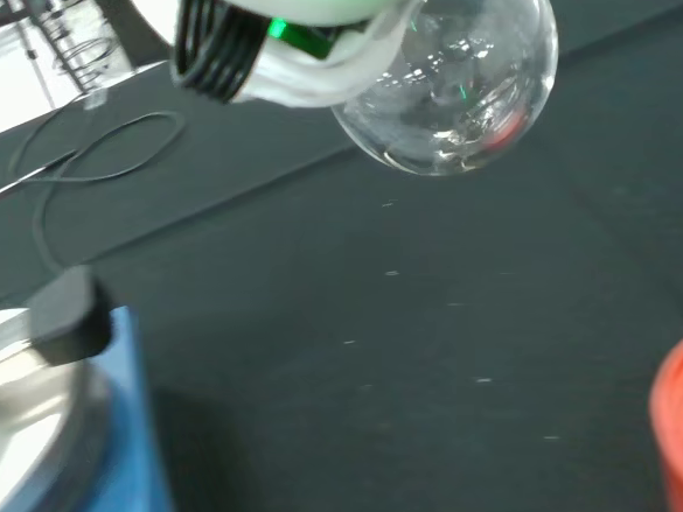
(1) At what distance from the camera does the point at (74, 29) appear, in inches?
Solution: 135.1
(2) Please determine how far apart the point at (190, 123) and the point at (36, 184) are. (Unit: inches)
Solution: 6.1
(3) How far is the point at (36, 184) from me, looking through this camera, in inches?
Solution: 26.5
